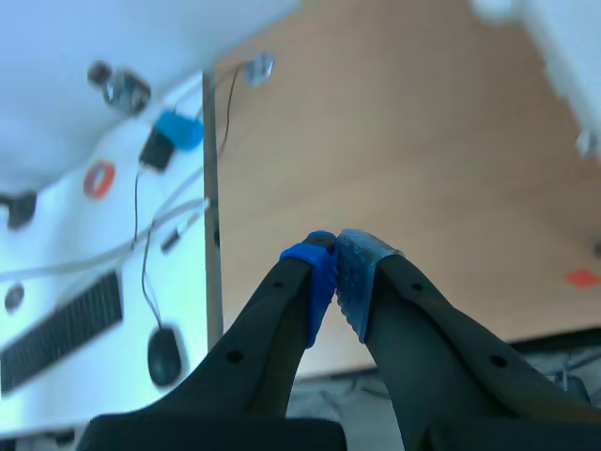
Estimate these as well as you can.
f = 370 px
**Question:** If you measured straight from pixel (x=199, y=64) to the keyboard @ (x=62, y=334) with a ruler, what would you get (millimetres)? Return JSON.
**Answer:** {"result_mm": 671}

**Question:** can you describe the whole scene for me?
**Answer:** two dark gripper fingers with blue tips come up from the bottom and meet near the middle. on the left is a white surface with a black keyboard, a black mouse, some cables, a blue object and an orange-red ring. most of the rest is a blurry light brown surface, with something white at the top right and a small red patch near the right edge.

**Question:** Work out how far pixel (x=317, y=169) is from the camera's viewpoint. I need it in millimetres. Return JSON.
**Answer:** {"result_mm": 604}

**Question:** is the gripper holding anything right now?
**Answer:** nothing that i can see

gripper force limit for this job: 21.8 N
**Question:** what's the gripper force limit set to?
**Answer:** 21.8 N

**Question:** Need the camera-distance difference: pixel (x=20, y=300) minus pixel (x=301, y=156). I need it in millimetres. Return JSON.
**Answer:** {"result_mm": 318}

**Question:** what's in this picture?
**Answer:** it's a view past two dark gripper fingers with blue tips, looking down at a white desk with computer gear next to a light brown surface.

